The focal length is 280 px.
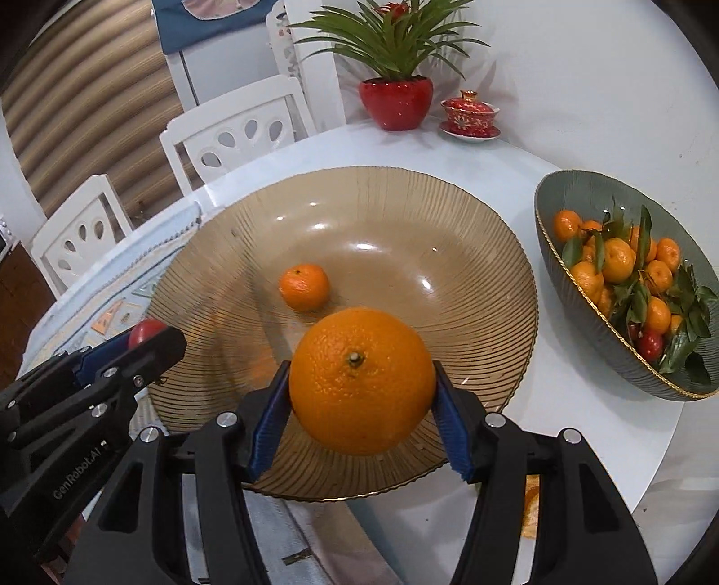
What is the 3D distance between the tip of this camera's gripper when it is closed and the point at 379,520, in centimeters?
10.4

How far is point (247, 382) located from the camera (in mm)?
183

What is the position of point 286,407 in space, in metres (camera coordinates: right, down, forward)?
(-0.027, 0.040, 0.094)

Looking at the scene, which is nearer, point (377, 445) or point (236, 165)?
point (377, 445)

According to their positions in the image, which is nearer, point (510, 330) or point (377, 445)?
point (377, 445)

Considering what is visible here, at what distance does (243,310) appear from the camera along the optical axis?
225mm

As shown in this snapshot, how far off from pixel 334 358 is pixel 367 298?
0.144 metres

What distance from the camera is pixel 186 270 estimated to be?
20.3 centimetres

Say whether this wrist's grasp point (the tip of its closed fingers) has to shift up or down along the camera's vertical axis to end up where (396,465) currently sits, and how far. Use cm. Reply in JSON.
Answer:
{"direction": "down", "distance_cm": 3.6}

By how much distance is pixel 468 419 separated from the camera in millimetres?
74

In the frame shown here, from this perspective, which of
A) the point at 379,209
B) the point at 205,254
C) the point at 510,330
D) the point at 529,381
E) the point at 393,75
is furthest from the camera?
the point at 393,75

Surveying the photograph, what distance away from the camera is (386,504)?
0.139m

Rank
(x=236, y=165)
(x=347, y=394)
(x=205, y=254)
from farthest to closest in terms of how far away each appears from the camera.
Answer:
(x=236, y=165) → (x=205, y=254) → (x=347, y=394)

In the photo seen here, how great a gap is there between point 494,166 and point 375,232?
0.908 feet

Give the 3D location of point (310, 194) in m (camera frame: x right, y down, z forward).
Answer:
(-0.049, -0.102, 0.260)

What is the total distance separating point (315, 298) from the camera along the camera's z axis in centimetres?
20.9

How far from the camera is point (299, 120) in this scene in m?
0.591

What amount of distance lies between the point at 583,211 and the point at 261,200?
13.38 inches

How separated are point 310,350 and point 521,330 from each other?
11.7 centimetres

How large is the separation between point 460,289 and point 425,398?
13.3cm

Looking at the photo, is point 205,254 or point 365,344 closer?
point 365,344

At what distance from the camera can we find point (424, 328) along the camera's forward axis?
20.3cm

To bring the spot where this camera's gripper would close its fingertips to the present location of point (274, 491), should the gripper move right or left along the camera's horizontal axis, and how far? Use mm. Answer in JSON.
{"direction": "left", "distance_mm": 37}

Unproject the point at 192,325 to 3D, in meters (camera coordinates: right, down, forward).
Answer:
(-0.132, 0.022, 0.189)

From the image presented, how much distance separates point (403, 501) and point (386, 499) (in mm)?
11

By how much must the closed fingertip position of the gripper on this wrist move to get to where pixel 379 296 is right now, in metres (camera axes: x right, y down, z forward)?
(0.015, -0.037, 0.100)

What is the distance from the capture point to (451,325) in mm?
194
